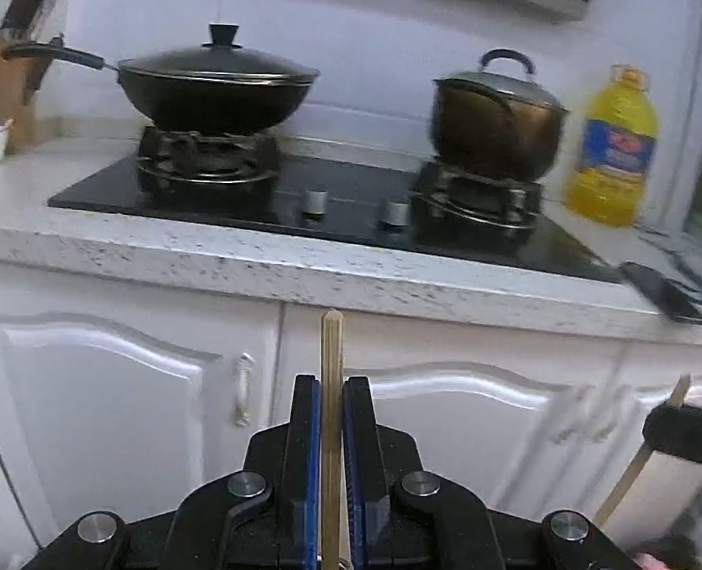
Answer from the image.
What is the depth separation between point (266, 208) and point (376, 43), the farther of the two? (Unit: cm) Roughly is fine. 32 cm
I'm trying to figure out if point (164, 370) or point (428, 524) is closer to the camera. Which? point (428, 524)
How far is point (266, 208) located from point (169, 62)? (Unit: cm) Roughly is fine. 26 cm
